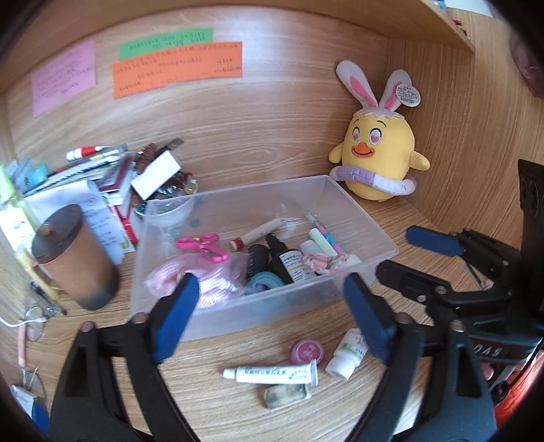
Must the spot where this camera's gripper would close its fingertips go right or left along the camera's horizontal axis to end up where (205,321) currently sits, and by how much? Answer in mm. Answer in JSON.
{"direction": "left", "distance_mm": 55}

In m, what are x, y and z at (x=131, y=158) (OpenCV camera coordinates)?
(-0.216, -0.094, 0.258)

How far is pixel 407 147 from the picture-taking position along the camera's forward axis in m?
0.29

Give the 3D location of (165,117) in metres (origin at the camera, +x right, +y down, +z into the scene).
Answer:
(-0.169, -0.161, 0.271)

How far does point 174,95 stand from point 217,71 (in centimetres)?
7.6

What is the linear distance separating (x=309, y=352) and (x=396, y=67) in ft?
1.70

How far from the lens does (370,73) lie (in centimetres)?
32.8

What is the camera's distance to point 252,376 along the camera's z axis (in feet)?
0.48

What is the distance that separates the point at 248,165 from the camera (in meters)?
0.38

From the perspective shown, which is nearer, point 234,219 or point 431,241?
point 431,241

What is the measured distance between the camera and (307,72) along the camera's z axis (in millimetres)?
303

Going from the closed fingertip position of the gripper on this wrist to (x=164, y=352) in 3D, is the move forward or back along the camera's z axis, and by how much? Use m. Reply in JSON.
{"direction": "back", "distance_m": 0.071}

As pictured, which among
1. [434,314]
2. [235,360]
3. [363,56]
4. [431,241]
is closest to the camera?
[434,314]

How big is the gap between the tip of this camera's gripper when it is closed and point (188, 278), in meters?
0.05

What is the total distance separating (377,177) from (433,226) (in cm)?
17.9

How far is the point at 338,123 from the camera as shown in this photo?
39.2cm

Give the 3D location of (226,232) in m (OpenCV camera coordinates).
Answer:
(-0.067, 0.019, 0.306)

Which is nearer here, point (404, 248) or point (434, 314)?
point (434, 314)

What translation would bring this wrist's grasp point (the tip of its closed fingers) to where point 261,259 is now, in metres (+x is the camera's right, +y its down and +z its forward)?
(-0.011, 0.010, 0.101)

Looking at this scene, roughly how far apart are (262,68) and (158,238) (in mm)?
303

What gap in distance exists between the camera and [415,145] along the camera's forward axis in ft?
1.09

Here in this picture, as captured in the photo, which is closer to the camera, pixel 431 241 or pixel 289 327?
pixel 431 241

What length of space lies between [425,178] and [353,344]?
0.35 meters

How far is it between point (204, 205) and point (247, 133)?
159mm

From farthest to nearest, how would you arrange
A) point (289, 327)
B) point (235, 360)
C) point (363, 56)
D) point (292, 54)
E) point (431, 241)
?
point (363, 56)
point (292, 54)
point (289, 327)
point (235, 360)
point (431, 241)

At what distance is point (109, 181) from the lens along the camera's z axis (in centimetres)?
20.1

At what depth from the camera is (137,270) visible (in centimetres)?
15.4
